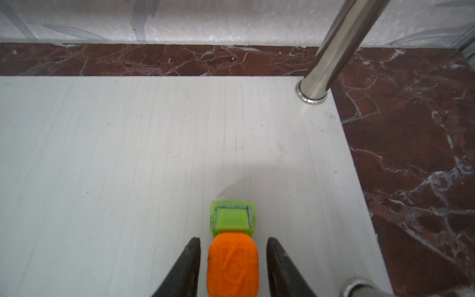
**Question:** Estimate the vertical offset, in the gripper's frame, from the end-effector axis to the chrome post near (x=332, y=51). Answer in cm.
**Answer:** up by 9.3 cm

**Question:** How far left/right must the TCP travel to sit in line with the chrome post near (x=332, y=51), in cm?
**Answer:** right by 7.6 cm

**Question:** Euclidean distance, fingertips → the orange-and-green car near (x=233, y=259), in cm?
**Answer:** ~1.4 cm

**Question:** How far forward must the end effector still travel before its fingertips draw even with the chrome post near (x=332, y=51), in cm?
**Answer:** ~7.8 cm

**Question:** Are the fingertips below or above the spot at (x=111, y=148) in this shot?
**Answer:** below

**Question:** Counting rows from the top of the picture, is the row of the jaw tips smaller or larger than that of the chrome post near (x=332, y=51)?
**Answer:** larger

